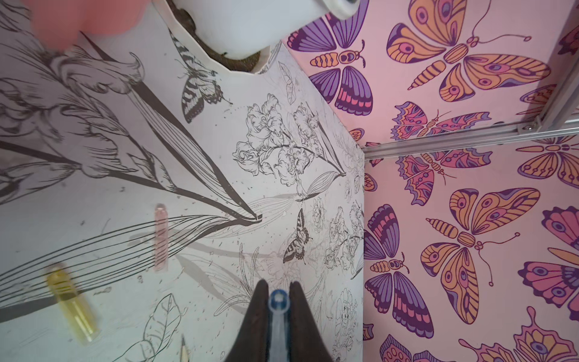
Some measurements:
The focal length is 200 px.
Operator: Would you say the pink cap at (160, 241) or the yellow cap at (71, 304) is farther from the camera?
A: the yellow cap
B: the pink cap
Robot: B
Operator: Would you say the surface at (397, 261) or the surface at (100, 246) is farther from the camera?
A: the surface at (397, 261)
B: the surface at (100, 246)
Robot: A
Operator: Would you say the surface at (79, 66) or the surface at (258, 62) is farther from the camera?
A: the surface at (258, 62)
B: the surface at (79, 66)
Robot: A
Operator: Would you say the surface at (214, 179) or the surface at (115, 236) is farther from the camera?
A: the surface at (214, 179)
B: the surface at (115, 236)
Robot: A
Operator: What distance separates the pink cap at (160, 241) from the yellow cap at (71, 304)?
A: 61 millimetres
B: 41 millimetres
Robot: A
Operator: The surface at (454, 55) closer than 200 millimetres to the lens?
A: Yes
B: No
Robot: B
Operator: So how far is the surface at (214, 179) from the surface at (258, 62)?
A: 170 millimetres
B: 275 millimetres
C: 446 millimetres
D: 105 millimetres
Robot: A
